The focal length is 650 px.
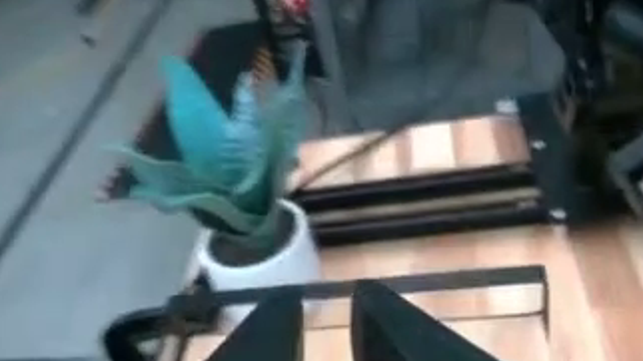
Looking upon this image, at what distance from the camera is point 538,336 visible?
502 mm

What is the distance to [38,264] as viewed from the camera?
211.7 cm

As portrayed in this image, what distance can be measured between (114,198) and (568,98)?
2053 millimetres

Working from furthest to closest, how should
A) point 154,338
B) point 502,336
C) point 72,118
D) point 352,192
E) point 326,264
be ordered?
point 72,118, point 352,192, point 326,264, point 154,338, point 502,336

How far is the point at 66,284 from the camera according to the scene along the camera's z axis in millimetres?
2007

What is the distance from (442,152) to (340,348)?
27.1cm

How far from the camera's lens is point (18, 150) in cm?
281.6

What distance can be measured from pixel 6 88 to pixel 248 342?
3.801m

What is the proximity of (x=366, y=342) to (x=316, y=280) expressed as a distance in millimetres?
495

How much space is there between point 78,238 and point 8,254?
27.0 centimetres

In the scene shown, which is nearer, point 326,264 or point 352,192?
point 326,264

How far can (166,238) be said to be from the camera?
2077 mm

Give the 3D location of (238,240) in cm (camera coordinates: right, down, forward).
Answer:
(-7.3, 5.3, 56.2)

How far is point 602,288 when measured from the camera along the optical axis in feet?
1.730

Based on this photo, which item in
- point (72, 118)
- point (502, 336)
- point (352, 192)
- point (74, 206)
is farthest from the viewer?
point (72, 118)

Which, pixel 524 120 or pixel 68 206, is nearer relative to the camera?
pixel 524 120

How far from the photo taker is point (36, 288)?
2.021m

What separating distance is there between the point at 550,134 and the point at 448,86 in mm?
1748

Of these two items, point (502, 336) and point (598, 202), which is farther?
point (598, 202)

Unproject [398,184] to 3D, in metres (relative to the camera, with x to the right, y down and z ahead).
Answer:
(0.076, 0.005, 0.668)

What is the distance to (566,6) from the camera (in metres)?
0.484

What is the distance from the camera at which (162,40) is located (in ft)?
11.302

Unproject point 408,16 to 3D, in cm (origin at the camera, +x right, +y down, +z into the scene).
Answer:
(37.3, -71.8, 290.8)
